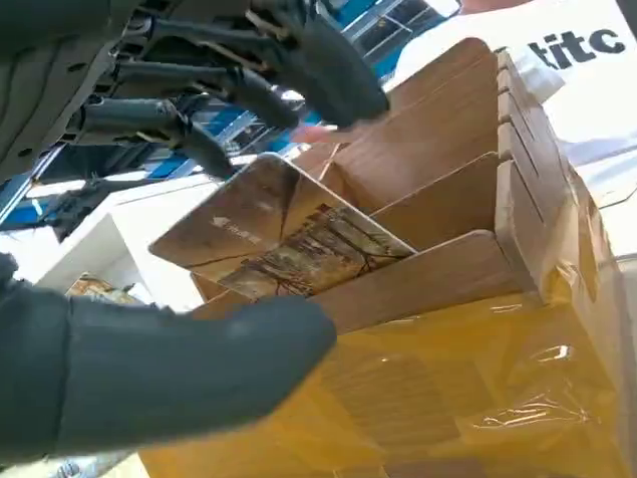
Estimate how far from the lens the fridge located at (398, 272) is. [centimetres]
I can't tell, because I don't see any fridge.
Estimate the distance between the camera and pixel (207, 271). [centimetres]
The camera is 12.0 centimeters from pixel (207, 271).
What's the depth to the card located at (281, 234)? [centimetres]
It's 10.6 centimeters away.
What is the depth value of pixel (410, 257)? [centimetres]
Its depth is about 10.9 centimeters.
